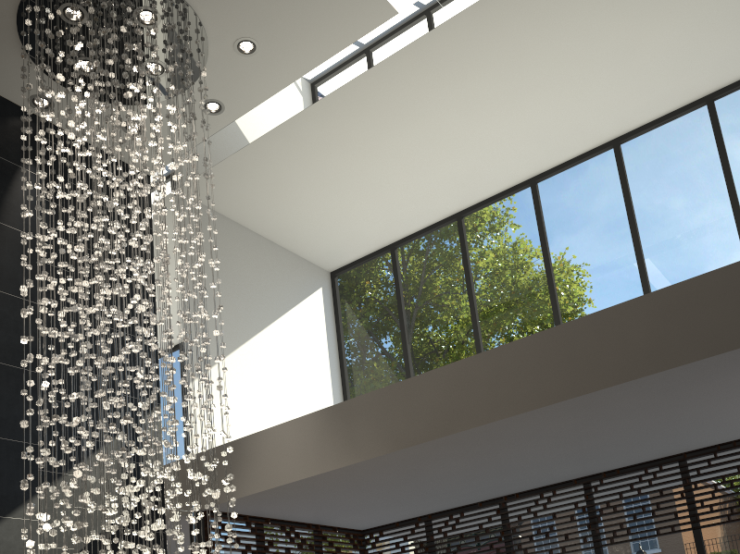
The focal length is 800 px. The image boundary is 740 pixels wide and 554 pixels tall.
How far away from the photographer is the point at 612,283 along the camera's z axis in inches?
298

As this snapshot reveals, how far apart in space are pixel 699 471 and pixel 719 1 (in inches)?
143

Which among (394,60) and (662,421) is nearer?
(662,421)

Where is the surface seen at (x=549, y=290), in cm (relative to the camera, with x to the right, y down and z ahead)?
(174, 14, 790)

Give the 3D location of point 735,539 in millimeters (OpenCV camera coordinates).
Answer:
(2971, 2077, 6089)

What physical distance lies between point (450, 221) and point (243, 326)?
8.28 ft

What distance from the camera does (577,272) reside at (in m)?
7.82

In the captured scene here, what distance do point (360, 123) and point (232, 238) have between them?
1.88m

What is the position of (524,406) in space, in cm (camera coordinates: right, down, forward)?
(100, 82, 508)

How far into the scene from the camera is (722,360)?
457 centimetres

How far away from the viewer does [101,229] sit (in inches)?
213

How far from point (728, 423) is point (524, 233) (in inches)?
123

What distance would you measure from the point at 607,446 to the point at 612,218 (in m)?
2.55

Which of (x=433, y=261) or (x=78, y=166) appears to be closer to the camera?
(x=78, y=166)

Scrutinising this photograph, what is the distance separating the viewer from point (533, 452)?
600 cm

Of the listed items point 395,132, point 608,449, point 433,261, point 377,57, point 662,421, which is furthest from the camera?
point 433,261

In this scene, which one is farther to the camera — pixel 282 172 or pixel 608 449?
pixel 282 172

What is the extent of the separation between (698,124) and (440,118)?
2.33 metres

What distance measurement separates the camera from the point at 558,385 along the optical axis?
5.00 meters

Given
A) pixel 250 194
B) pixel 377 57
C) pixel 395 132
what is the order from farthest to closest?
pixel 250 194 > pixel 395 132 > pixel 377 57

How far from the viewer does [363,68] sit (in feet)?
22.8

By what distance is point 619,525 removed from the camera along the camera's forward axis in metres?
6.68

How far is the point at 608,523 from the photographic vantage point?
674 centimetres
